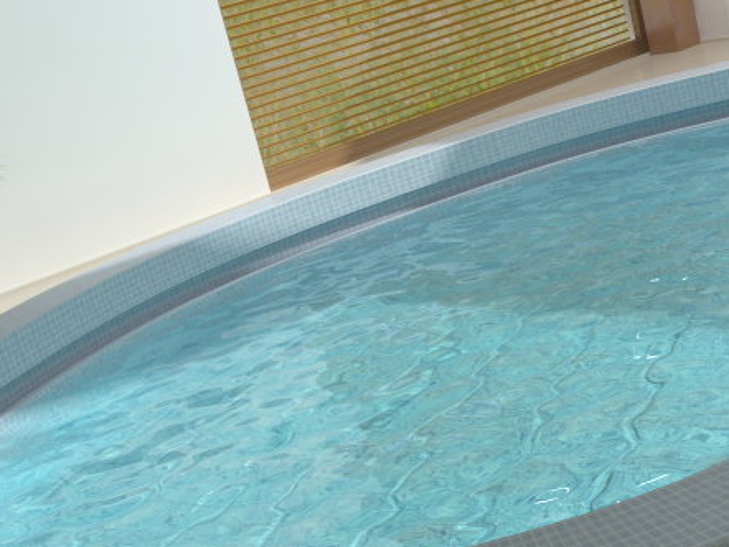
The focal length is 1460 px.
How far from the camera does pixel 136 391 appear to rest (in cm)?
674

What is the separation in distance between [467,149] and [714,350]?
444cm

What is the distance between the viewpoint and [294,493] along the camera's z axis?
4.89 meters

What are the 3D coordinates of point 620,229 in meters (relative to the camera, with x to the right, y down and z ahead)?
(1.31, -0.22, 7.40)

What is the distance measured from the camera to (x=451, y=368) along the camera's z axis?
5.82 meters

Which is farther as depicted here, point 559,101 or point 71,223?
point 559,101

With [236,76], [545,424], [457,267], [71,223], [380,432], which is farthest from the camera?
[236,76]

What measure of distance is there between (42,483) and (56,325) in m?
1.78

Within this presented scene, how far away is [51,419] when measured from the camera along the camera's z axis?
6635mm

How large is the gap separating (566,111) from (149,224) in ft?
9.28

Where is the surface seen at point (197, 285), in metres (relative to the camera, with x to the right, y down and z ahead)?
(-0.96, 0.07, 8.50)

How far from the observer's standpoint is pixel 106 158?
8.94 meters

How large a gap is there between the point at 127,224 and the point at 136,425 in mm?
3046

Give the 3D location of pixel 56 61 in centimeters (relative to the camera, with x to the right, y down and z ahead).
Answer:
(-179, -123, 874)

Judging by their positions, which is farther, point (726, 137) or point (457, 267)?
point (726, 137)

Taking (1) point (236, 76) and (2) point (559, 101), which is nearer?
(1) point (236, 76)

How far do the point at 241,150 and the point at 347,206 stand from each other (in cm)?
92

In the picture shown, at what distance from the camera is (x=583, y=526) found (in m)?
3.21

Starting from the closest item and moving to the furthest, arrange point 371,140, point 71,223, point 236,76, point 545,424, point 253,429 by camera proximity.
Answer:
1. point 545,424
2. point 253,429
3. point 71,223
4. point 236,76
5. point 371,140

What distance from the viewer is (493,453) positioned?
4.76 metres

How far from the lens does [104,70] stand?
8.93m

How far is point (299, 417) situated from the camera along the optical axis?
570 centimetres

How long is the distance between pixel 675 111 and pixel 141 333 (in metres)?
4.01
